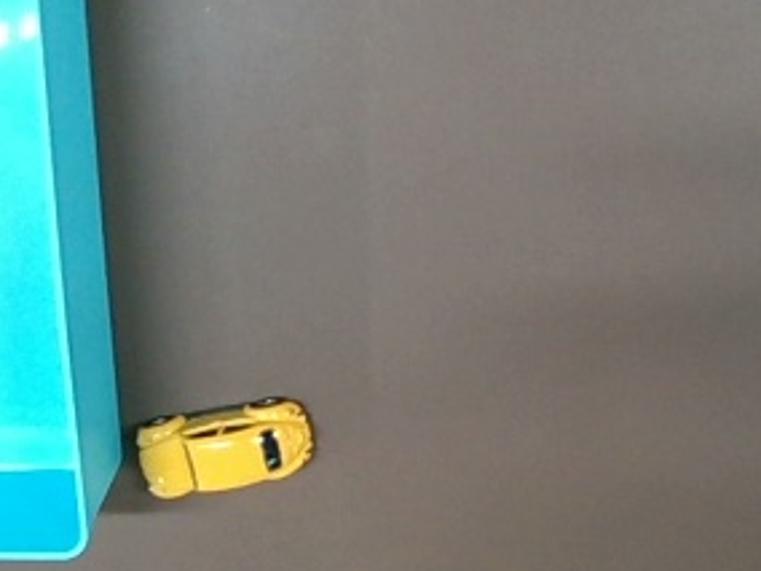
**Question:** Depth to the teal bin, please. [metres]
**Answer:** 0.567

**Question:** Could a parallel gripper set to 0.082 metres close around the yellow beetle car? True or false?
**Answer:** True

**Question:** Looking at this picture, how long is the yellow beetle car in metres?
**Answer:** 0.108

